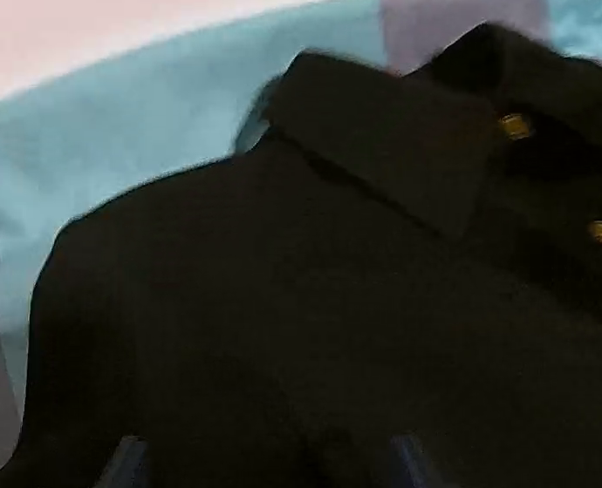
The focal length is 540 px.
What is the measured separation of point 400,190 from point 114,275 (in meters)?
0.10

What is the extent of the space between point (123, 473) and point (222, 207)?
0.370ft

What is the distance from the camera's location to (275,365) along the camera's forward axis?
14.1 centimetres

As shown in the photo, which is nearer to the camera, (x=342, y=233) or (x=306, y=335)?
(x=306, y=335)

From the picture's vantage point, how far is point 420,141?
0.654 feet

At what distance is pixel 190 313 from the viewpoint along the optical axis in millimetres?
155

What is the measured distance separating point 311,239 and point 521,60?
14.1cm

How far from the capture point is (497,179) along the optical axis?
0.654 ft

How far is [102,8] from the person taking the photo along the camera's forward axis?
22.0 cm

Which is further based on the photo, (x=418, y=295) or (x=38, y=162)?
(x=38, y=162)

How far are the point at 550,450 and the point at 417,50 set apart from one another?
0.26m

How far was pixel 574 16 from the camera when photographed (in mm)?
365

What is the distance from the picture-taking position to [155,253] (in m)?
0.17

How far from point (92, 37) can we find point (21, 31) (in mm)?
34

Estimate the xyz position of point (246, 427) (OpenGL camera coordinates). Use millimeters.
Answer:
(-13, -45, -126)

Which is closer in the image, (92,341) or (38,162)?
(92,341)

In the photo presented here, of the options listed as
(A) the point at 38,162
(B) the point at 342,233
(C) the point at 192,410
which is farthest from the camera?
(A) the point at 38,162

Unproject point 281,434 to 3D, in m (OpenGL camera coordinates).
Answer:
(-0.004, -0.047, -0.125)

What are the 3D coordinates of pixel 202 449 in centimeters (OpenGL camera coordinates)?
(-2.4, -5.0, -12.1)

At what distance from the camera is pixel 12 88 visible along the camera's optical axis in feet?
0.71

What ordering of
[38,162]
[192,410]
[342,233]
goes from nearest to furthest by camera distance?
[192,410] → [342,233] → [38,162]

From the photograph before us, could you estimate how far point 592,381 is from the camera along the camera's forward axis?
13.3 centimetres

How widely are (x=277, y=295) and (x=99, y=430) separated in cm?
6.6
